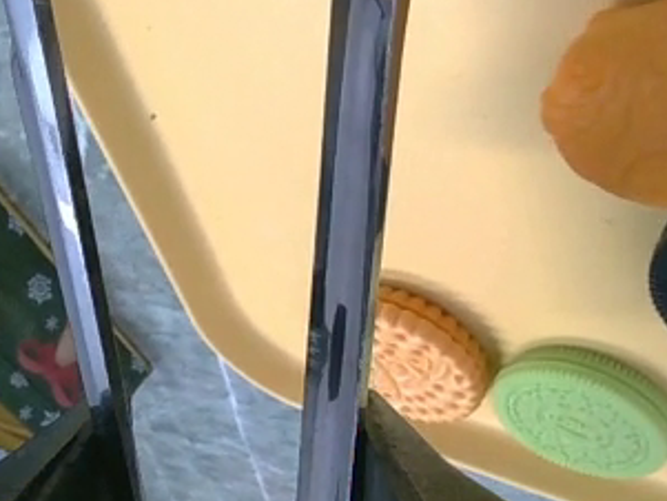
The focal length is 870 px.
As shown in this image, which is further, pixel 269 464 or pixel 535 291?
pixel 269 464

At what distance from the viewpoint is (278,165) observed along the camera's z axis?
0.212m

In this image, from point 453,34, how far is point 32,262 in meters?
0.212

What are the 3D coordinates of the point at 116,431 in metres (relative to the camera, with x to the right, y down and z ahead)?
(-0.030, 0.025, 0.119)

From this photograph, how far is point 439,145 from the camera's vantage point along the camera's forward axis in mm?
181

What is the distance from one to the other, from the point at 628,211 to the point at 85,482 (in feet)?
0.372

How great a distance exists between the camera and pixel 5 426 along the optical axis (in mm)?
392

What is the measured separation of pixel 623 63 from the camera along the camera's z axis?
0.129 m

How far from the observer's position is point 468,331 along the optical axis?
22.4 cm

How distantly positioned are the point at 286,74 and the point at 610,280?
0.081 metres

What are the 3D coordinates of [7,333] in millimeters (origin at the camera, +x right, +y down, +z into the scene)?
(-120, 30, 311)

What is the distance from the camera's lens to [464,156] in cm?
18.0

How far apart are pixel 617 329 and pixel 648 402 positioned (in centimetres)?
2.0

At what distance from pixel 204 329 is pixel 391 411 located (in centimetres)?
15.5

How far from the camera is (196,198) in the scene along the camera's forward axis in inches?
9.45

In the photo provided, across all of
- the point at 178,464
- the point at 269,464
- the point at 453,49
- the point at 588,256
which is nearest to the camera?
the point at 453,49

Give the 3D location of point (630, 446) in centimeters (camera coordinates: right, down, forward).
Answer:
(7.1, 4.7, 21.3)

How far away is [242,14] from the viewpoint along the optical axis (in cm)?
18.0

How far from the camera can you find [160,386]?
0.377 m

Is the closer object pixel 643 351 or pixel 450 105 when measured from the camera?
pixel 450 105

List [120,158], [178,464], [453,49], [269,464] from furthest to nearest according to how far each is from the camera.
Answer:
[178,464] > [269,464] > [120,158] > [453,49]

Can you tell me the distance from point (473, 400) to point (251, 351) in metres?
0.084
